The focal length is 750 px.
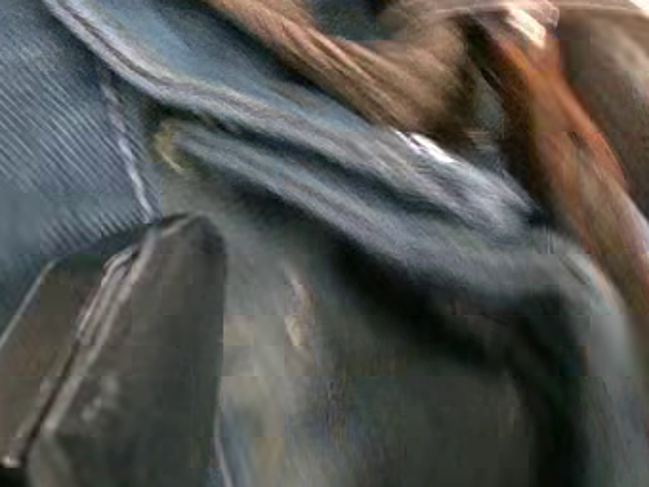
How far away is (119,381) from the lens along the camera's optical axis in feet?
0.221

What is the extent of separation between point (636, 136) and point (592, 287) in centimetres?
2.5

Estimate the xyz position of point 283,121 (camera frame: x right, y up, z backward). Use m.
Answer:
(-0.006, 0.017, -0.104)

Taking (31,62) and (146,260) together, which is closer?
(146,260)

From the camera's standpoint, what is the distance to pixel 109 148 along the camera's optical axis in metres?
0.107

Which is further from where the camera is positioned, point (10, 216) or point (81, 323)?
point (10, 216)

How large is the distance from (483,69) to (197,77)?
0.135 feet

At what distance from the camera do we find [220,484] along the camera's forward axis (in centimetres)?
10.0

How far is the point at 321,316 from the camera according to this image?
0.108 metres

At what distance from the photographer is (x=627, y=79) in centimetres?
10.5

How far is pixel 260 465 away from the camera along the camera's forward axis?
103 mm

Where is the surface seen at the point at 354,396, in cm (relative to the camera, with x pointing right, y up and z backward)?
(0.4, -2.2, -10.9)

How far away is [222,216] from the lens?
0.106 m

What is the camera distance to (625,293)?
0.095 m

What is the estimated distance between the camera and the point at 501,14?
10.4cm

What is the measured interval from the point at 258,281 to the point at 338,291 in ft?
0.037

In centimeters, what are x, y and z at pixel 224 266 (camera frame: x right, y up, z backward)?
(-1.3, -0.3, -10.3)

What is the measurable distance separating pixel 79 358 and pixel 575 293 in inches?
2.35

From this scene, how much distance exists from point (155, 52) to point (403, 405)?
62mm

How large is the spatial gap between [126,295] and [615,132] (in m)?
0.071

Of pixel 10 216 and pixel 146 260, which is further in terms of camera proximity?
pixel 10 216
